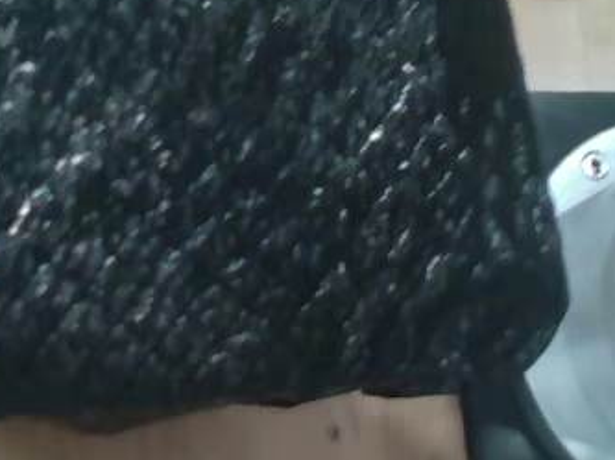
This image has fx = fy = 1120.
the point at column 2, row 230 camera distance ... 192 mm.
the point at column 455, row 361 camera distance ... 223 mm.
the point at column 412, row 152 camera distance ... 224 mm.
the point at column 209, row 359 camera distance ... 202 mm.
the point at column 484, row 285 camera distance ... 227 mm.
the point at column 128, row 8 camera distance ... 210 mm.
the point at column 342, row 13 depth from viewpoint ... 226 mm.
